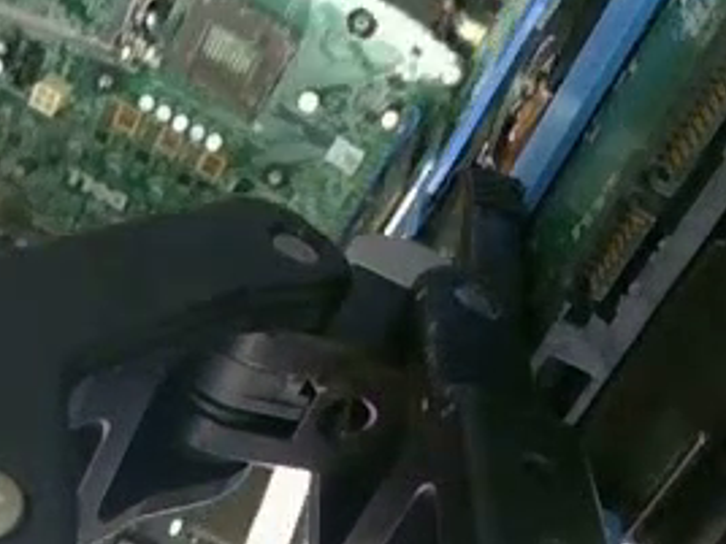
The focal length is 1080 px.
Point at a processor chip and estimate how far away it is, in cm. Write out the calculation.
Position in the image: (234, 47)
Opposite edges: (186, 21), (278, 79)
Apparent size = √((278 − 186)² + (79 − 21)²) = 109 px
Physical size ≈ 4.0 cm
Depth = focal length × physical size ÷ apparent size = 1080 × 4.0 ÷ 109 = 39.6 cm
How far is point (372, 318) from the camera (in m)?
0.115
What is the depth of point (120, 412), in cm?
9.4
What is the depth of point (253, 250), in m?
0.104
